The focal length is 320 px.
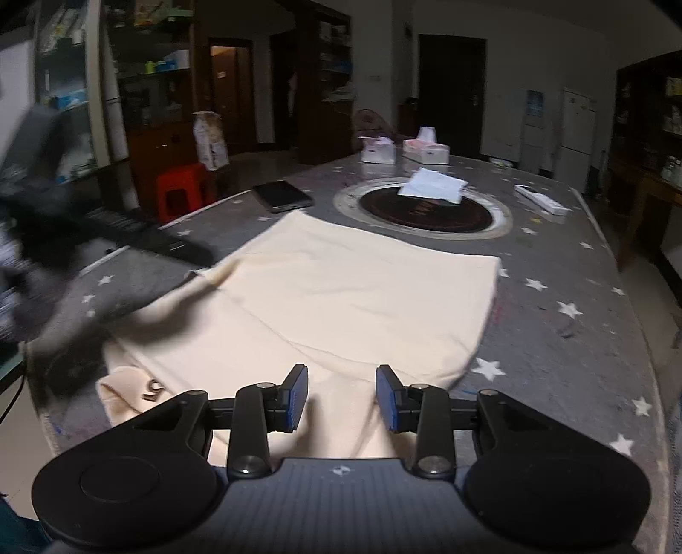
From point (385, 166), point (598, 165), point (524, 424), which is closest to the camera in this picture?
point (524, 424)

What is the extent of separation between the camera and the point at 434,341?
23.4 centimetres

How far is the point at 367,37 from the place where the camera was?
325.2 cm

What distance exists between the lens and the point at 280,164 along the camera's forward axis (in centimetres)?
391.9

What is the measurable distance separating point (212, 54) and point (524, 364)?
221.13 inches

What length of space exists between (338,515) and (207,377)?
0.176 metres

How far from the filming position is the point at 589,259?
37.2 cm

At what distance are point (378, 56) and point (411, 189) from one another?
4.138 m

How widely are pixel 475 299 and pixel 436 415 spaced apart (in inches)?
8.64

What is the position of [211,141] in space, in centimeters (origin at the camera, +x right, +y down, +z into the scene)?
(-94.4, -111.6, 196.5)

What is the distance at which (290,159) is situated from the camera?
4.121 m

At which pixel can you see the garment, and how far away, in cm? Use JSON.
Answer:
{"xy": [362, 298], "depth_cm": 28.3}

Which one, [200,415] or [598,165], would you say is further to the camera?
[598,165]

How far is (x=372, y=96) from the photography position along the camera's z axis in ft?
12.220

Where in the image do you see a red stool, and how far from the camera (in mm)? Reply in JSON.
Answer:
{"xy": [183, 187], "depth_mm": 1771}

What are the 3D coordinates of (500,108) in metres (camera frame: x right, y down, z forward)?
(2.380, -2.793, 3.692)

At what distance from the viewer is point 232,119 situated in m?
4.230

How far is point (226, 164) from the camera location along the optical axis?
86.17 inches

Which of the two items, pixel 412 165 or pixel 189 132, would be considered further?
pixel 189 132
